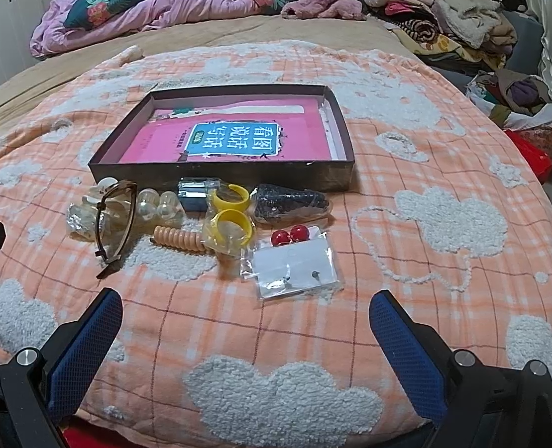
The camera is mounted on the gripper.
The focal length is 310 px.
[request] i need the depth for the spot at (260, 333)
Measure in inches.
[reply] 8.8 in.
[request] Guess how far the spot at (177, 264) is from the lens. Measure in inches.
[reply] 10.5 in.
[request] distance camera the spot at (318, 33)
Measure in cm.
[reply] 98.3 cm.
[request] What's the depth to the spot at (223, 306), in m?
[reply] 0.239 m.
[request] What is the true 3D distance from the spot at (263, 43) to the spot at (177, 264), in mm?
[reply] 807 mm.
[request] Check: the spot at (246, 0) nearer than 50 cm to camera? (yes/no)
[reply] No.
